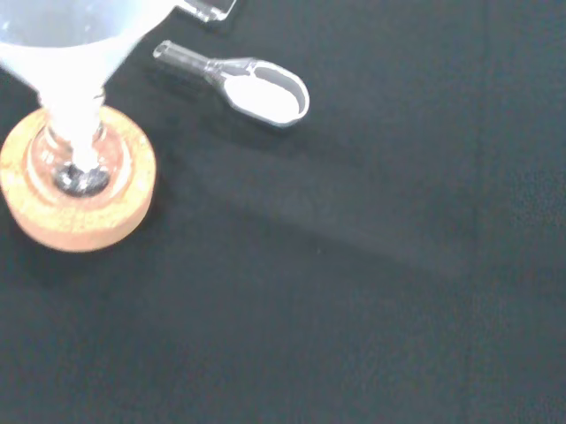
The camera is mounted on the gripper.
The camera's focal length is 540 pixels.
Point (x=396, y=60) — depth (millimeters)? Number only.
427
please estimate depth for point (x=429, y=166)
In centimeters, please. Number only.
40.0
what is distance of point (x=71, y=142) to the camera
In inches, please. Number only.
10.3
